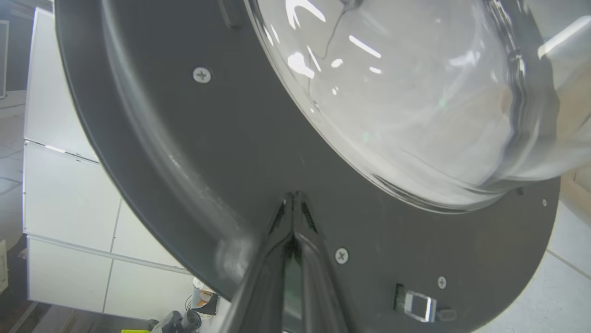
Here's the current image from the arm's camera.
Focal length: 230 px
Operator: What's the depth to pixel (39, 206)? Round it. Answer in a sentence.
Robot: Pixel (39, 206) has a depth from the camera of 146 cm.
